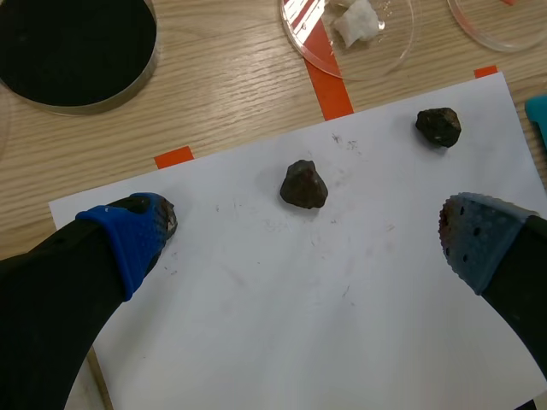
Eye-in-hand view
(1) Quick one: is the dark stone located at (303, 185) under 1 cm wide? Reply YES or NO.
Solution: NO
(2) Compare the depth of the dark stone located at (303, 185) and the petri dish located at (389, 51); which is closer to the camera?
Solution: the dark stone
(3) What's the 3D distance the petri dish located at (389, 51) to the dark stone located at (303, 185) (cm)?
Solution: 11.5 cm
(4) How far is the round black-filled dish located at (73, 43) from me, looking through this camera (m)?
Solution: 0.177 m
